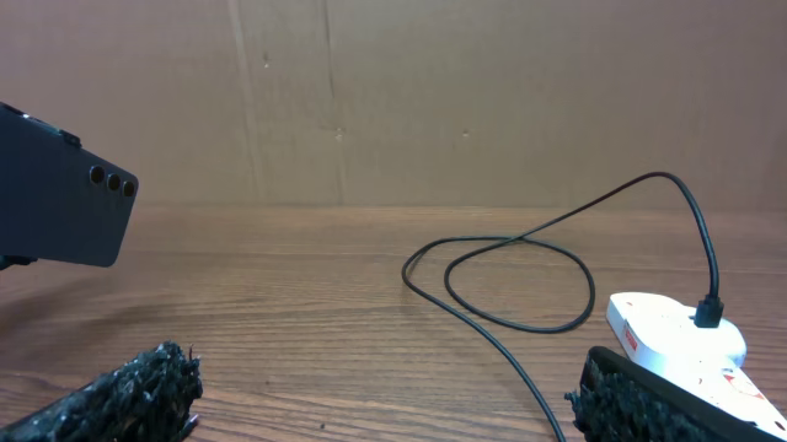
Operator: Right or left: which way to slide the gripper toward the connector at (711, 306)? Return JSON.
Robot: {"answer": "right"}
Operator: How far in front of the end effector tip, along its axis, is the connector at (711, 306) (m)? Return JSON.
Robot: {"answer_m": 0.171}
